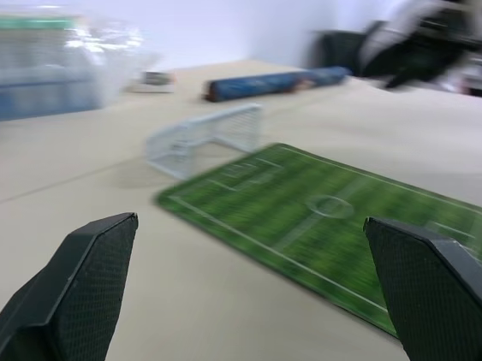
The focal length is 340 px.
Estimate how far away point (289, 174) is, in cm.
34.2
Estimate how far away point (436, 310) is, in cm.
6.8
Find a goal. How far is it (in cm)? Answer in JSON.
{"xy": [183, 143], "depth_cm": 30.8}
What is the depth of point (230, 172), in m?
0.339
